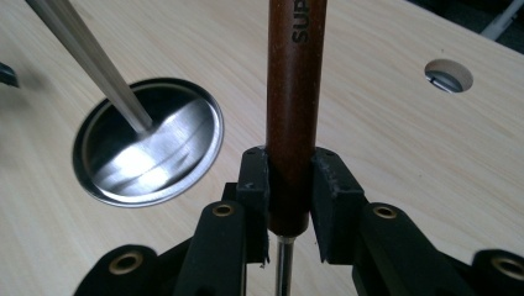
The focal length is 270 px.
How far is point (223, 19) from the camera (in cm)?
34.1
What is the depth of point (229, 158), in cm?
25.0
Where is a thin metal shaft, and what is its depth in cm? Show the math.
Position in the image: (115, 86)
Edge pixels: (82, 68), (103, 51)
Span in the image = √((103 - 82)² + (68 - 51)²) = 27 px
Real span ≈ 1.8 cm
Distance = focal length × real span / span in the image = 270 × 1.8 / 27 = 18.0 cm
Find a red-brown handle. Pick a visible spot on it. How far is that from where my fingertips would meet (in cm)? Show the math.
Where the fingertips would meet: at (282, 163), depth ≈ 11.2 cm
Red-brown handle: at (297, 16), depth ≈ 7.5 cm
Ahead = object depth - fingertip depth = 7.5 - 11.2 = -3.7 cm
Right of the fingertips ≈ 0.1 cm
Down from the fingertips ≈ -4.4 cm
Total distance = √(ahead² + right² + down²) = √((-3.7)² + 0.1² + (-4.4)²) = 5.7 cm
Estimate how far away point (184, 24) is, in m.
0.340
